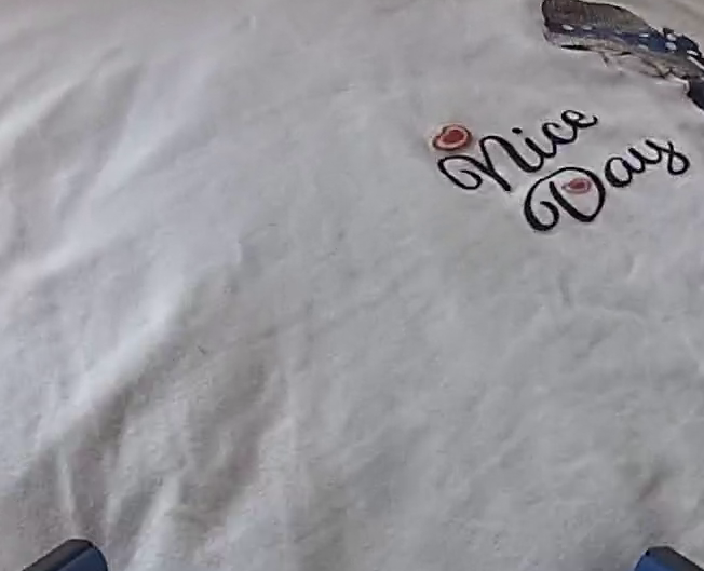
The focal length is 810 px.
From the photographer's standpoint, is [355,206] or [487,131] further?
[487,131]

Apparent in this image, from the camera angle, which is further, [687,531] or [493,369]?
[493,369]

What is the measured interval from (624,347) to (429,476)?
0.06m

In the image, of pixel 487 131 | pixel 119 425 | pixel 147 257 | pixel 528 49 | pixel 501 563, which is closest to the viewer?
pixel 501 563

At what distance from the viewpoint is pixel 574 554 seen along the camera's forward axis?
0.473 feet

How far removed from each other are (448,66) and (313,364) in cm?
13.7

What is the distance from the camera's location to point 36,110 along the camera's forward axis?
254 mm

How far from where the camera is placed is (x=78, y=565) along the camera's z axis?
0.403 ft

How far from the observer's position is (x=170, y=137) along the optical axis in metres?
0.24

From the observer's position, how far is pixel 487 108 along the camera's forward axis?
250 millimetres

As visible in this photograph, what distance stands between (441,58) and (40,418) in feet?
0.59

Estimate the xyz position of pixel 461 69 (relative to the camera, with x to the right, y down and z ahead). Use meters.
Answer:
(0.037, -0.074, 0.267)

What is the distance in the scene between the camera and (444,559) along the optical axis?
14.4 cm

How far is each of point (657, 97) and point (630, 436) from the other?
14.5 cm

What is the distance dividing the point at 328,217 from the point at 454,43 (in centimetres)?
10.6

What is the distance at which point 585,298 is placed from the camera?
191 millimetres

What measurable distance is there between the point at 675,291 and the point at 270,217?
0.11 meters

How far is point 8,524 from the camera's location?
0.481 ft

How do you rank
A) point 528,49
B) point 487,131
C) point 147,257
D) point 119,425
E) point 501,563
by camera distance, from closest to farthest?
point 501,563, point 119,425, point 147,257, point 487,131, point 528,49

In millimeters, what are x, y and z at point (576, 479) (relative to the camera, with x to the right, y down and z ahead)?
(46, 39, 156)

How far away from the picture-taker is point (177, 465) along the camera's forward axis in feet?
0.52

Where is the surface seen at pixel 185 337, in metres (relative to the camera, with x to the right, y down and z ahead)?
(-0.038, 0.011, 0.181)

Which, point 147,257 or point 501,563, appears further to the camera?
point 147,257
